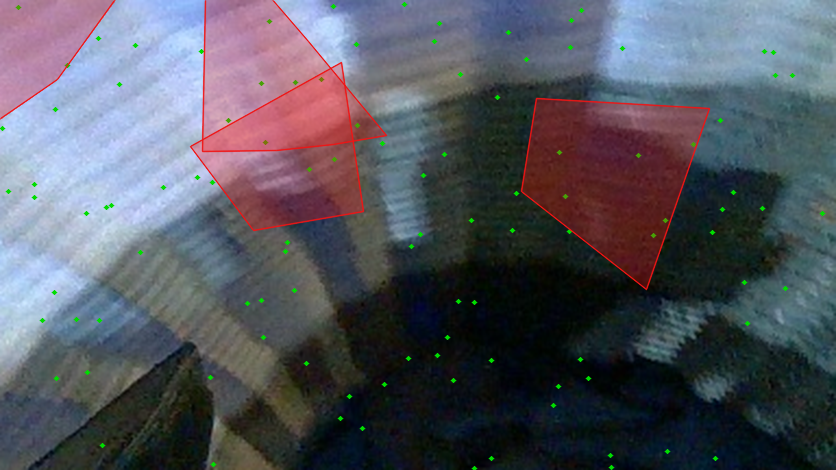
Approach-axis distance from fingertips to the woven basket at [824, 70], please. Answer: roughly 16.1 cm
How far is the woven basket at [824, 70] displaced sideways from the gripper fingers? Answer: 9.5 cm right
